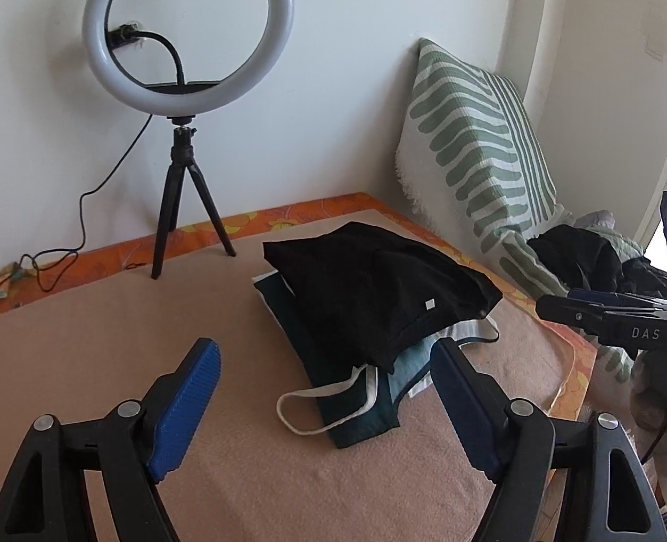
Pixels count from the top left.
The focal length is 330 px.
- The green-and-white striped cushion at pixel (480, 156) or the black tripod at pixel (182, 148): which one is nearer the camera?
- The black tripod is closest.
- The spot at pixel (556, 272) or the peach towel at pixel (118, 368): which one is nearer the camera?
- The peach towel at pixel (118, 368) is closest.
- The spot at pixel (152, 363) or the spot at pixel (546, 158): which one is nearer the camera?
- The spot at pixel (152, 363) is closest.
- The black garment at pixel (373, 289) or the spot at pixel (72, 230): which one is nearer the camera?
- The black garment at pixel (373, 289) is closest.
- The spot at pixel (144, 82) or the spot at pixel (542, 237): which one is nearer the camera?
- The spot at pixel (144, 82) is closest.
